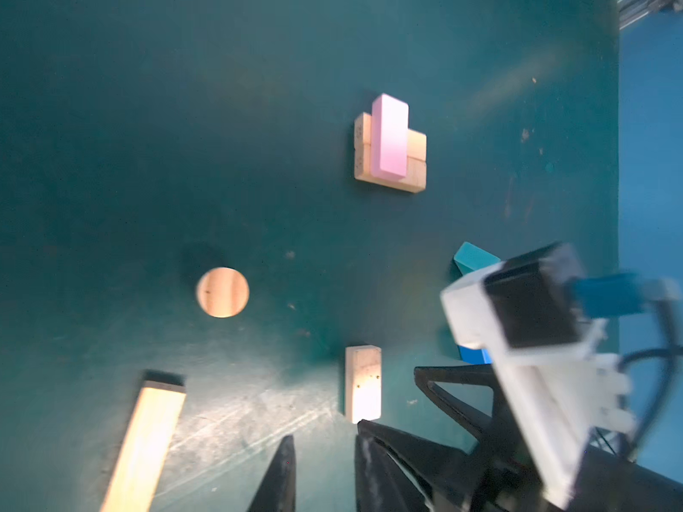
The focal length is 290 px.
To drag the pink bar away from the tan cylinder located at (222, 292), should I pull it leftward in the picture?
No.
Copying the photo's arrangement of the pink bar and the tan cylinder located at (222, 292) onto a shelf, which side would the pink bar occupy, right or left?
Right.
